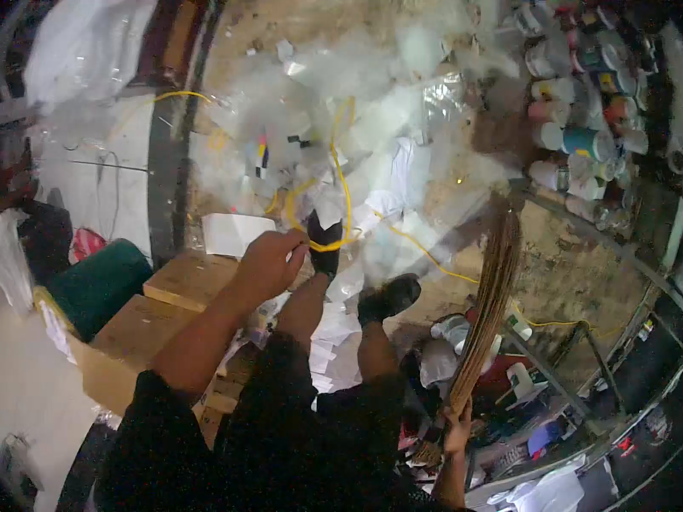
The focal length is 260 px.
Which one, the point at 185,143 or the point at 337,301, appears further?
the point at 337,301

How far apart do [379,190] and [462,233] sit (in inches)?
14.85

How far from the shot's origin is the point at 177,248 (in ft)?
3.103

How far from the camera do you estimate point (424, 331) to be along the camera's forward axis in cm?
108.6

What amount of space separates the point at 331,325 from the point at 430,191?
71.5 cm

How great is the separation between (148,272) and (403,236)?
3.762 ft

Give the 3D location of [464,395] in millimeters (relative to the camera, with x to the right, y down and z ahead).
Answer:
(267, 303, 466)

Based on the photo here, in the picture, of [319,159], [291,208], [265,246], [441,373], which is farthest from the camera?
[441,373]

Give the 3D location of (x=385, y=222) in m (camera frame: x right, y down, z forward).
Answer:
(0.154, -0.116, 0.908)

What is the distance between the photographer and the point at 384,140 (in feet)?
2.504

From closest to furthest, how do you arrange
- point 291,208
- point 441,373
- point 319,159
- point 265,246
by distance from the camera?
point 265,246 < point 319,159 < point 291,208 < point 441,373

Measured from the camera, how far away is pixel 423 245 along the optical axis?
95.4 centimetres

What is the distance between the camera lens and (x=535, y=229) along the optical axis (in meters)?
0.931

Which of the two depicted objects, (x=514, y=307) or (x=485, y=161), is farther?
(x=514, y=307)

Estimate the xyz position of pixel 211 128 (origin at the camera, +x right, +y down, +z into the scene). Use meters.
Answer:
(-0.465, -0.453, 0.776)

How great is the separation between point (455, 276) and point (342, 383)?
0.829 m

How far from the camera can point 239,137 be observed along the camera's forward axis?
2.617ft

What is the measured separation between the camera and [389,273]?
101.3cm

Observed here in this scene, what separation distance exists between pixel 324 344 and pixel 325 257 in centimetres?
50.1

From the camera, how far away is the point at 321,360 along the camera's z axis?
4.257 ft

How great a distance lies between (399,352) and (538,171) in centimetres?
99.8

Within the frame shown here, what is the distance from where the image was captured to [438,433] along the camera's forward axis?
0.421 meters

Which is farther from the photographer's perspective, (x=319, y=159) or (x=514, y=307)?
(x=514, y=307)
